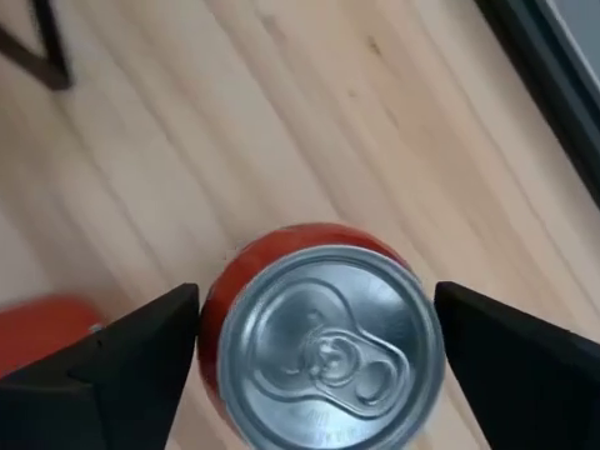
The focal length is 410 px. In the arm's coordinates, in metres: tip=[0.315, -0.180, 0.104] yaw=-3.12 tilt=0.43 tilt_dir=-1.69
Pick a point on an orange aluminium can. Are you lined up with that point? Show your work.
Orange aluminium can: at (320, 351)
Where the gripper would land: (323, 294)
Gap right in the image ~ -0.003 m
Gap up in the image ~ -0.011 m
Image right, in the arm's axes = (cos(yaw), sin(yaw)) = (cos(-3.12), sin(-3.12)) = (-1.000, -0.022)
Image up, in the arm's axes = (-sin(yaw), cos(yaw)) = (0.022, -1.000)
Move = gap right * image right + gap up * image up = -0.003 * (-1.000, -0.022) + (-0.011) * (0.022, -1.000) = (0.003, 0.011) m
New position = tip + move = (0.315, -0.180) + (0.003, 0.011) = (0.318, -0.169) m
Length of the move = sqrt(0.003**2 + 0.011**2) = 0.011 m
Lined up (within 0.02 m)? 0.011 < 0.02, so yes
